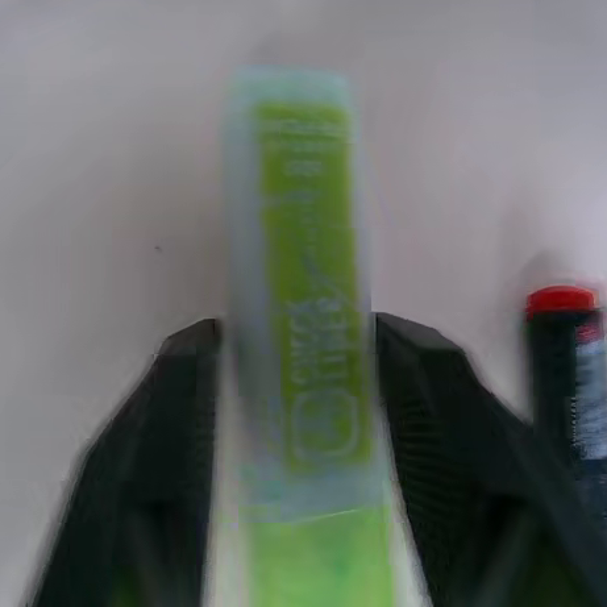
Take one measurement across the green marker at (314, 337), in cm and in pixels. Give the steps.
True size ≈ 2.4 cm
Endpoints: (236, 343), (372, 334)
Apparent size = sqrt((372 - 236)^2 + (343 - 334)^2) = 136 px
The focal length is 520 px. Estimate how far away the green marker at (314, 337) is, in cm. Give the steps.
Depth = focal length * true size / apparent size = 520 * 2.4 / 136 = 9.2 cm
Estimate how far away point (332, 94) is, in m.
0.095
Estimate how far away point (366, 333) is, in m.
0.090
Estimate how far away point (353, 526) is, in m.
0.091
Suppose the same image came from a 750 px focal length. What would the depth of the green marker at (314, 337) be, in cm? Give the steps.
Depth = focal length * true size / apparent size = 750 * 2.4 / 136 = 13.2 cm
